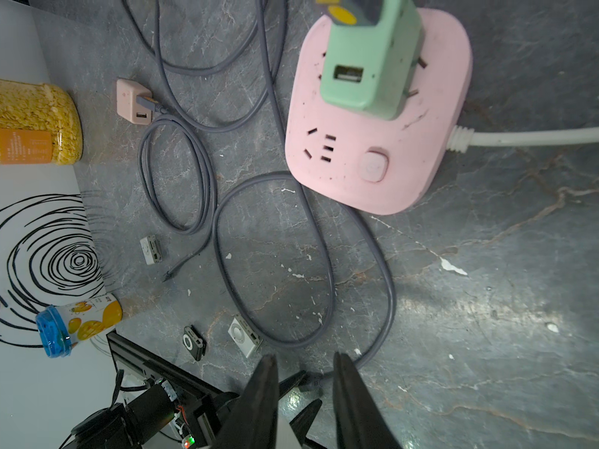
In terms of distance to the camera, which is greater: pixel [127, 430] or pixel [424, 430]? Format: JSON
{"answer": "pixel [127, 430]"}
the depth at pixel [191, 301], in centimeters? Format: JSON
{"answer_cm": 36.3}
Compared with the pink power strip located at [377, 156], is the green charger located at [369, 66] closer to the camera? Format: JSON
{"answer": true}
